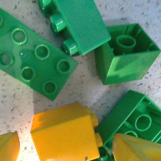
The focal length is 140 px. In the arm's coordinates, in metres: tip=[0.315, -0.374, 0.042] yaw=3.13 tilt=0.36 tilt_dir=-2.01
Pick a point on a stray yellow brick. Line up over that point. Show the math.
Stray yellow brick: at (63, 139)
Going straight down, the gripper lands at: (65, 140)
Offset right in the picture ≈ -0.003 m
Offset up in the picture ≈ 0.004 m
Picture right, in the arm's axes = (cos(yaw), sin(yaw)) = (cos(3.13), sin(3.13)) = (-1.000, 0.012)
Picture up, in the arm's axes = (-sin(yaw), cos(yaw)) = (-0.012, -1.000)
Move = offset right × picture right + offset up × picture up = -0.003 × (-1.000, 0.012) + 0.004 × (-0.012, -1.000) = (0.003, -0.004) m
Target = tip + move = (0.315, -0.374) + (0.003, -0.004) = (0.318, -0.378) m
Length of the move = √(0.003² + (-0.004)²) = 0.005 m
Lined up to begin with (within 0.02 m)? 0.005 < 0.02, so yes
